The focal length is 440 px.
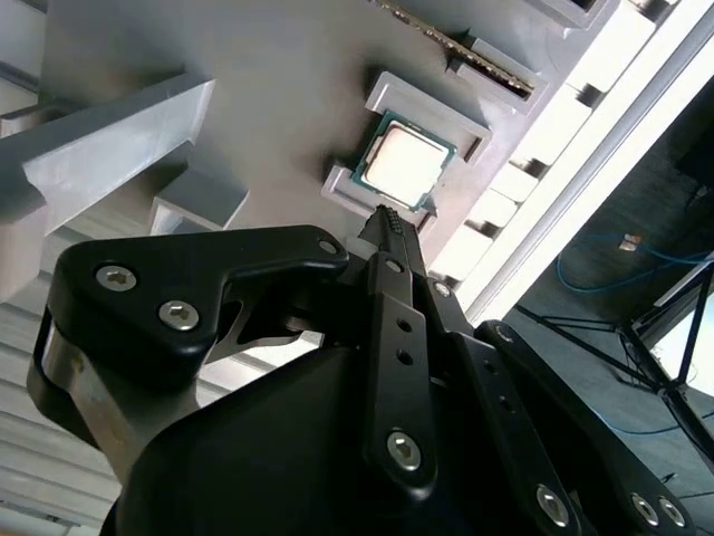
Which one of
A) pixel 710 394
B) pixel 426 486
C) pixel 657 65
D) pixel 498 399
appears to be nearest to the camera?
pixel 426 486

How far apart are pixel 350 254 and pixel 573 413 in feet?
0.237

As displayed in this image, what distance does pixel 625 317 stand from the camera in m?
1.169

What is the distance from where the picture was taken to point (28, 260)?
0.345ft

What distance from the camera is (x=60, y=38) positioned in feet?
0.661

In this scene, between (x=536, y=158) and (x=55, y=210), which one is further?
(x=536, y=158)

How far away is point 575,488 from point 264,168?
0.190m

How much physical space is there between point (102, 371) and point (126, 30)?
7.32 inches

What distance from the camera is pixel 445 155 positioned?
20.5cm

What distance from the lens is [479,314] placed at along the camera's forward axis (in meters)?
0.275

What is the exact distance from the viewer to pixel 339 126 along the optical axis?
8.40 inches

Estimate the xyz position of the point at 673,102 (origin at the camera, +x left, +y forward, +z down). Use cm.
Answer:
(-14.9, 20.5, -7.6)

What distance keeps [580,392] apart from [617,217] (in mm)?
648

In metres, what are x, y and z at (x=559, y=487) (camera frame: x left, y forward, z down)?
(-0.034, 0.072, 0.037)

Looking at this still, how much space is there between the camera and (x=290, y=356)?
11.97 inches

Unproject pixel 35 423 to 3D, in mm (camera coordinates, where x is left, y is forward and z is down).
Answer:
(261, 356, 130)

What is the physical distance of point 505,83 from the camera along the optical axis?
178 millimetres

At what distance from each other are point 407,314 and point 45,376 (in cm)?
7.5

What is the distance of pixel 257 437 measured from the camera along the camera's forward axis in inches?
2.55

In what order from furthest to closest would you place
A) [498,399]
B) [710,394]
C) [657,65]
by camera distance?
[710,394], [657,65], [498,399]

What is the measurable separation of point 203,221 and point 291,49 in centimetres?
8.7

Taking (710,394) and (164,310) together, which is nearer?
(164,310)

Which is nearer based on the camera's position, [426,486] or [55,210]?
[426,486]
